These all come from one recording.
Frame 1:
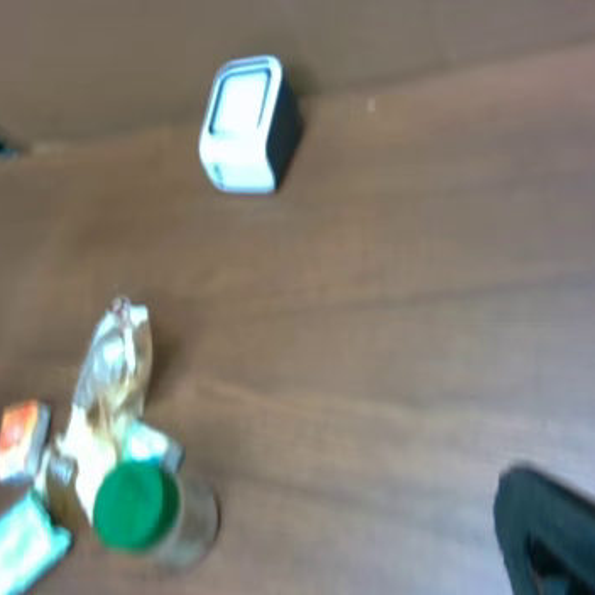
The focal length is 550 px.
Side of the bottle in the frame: left.
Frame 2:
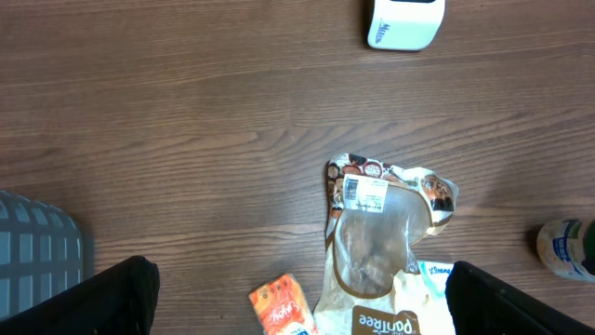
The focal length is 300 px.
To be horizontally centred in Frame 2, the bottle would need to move left.
